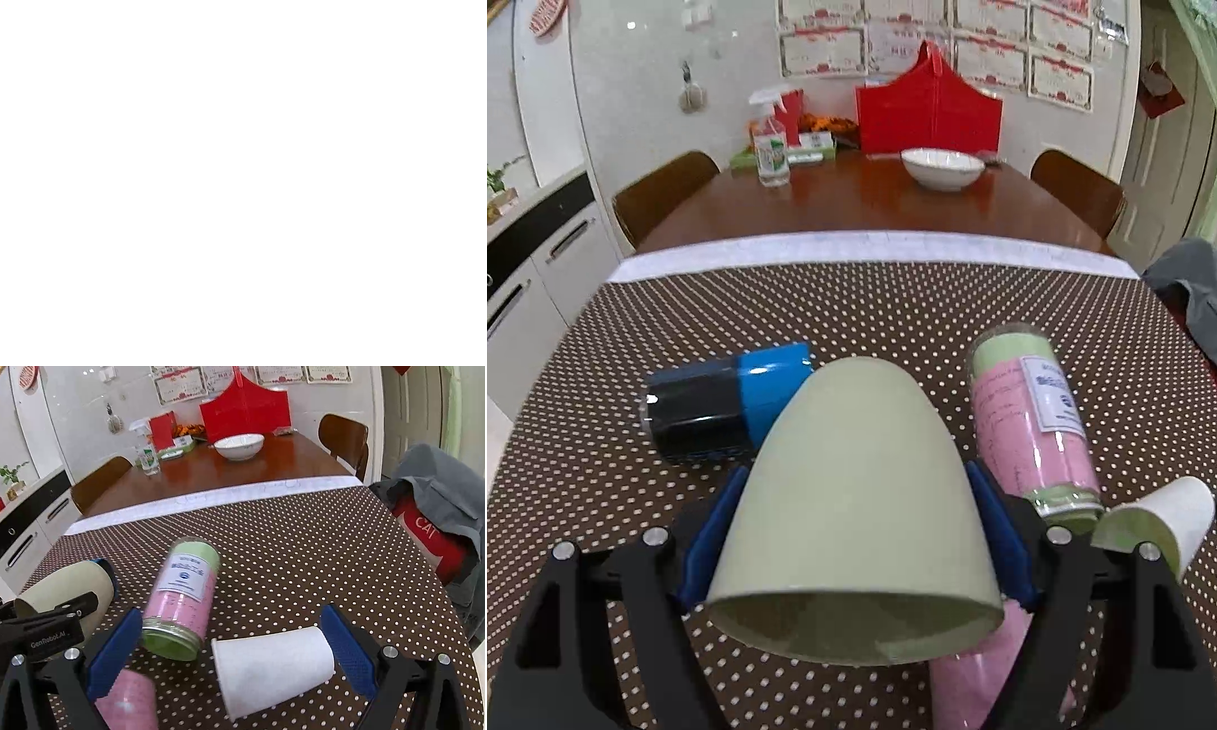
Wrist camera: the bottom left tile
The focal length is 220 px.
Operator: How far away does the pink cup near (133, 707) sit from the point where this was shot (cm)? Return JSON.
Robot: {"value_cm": 13.3}
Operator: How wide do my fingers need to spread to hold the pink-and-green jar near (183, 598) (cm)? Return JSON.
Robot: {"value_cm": 6.4}
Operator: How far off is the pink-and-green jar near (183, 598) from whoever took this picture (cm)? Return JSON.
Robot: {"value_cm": 20.3}
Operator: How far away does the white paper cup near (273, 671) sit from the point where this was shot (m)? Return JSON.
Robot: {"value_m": 0.137}
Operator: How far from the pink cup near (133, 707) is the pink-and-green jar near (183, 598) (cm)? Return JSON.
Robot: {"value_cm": 11.4}
